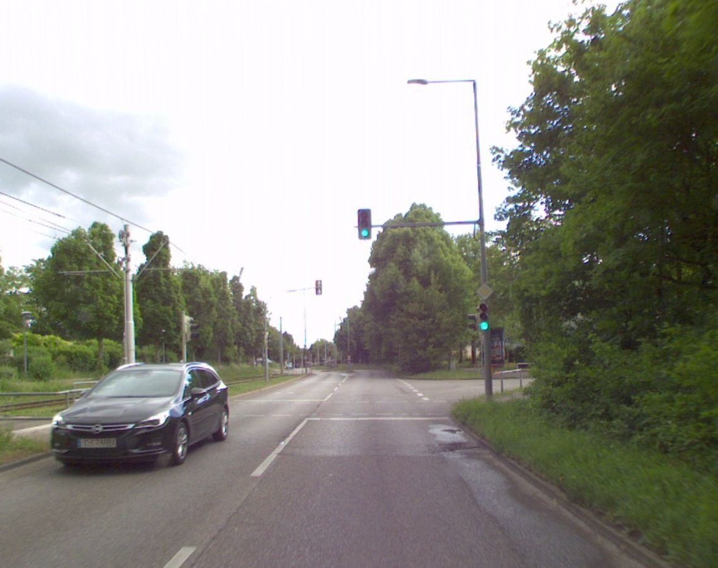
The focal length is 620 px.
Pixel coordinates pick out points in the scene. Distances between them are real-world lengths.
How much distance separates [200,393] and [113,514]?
4037mm

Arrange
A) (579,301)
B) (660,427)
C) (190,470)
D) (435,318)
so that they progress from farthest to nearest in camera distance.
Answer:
(435,318), (579,301), (190,470), (660,427)

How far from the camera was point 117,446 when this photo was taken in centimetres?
841

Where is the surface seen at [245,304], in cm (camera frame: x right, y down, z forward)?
(-1414, 269, 7732)

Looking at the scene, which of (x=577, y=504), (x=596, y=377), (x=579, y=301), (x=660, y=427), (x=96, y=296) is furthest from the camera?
(x=96, y=296)

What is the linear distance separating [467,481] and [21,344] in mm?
41410

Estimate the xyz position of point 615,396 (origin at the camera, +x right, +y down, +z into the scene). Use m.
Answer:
(4.49, 1.96, 10.64)

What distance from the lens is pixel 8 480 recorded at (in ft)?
25.2

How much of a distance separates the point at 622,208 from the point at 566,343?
3.94 metres

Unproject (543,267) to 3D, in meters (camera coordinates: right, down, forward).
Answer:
(3.92, -0.31, 13.28)

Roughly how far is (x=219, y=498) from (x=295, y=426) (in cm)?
734

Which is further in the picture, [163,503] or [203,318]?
[203,318]

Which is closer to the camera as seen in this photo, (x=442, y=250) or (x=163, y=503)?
(x=163, y=503)

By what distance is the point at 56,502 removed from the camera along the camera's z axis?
637 centimetres

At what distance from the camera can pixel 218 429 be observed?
11974 millimetres

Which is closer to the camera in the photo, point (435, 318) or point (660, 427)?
point (660, 427)

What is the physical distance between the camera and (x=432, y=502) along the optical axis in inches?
248

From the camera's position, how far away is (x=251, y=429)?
518 inches

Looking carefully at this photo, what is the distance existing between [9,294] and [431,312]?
54.0m

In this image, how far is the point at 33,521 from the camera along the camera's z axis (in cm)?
561

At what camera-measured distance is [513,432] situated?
9670 mm

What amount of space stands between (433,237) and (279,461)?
5022 centimetres

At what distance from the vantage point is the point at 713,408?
5.50 meters
